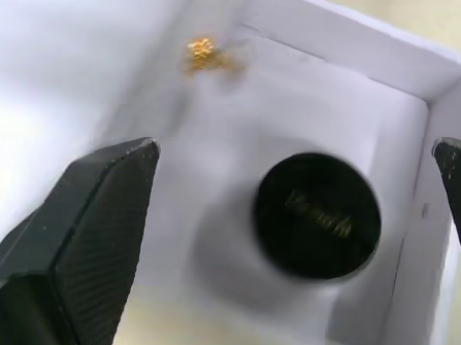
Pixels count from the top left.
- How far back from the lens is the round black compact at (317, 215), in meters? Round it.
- About 0.15 m from the camera.
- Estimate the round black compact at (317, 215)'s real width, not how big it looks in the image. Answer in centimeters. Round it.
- The round black compact at (317, 215): about 5 cm.
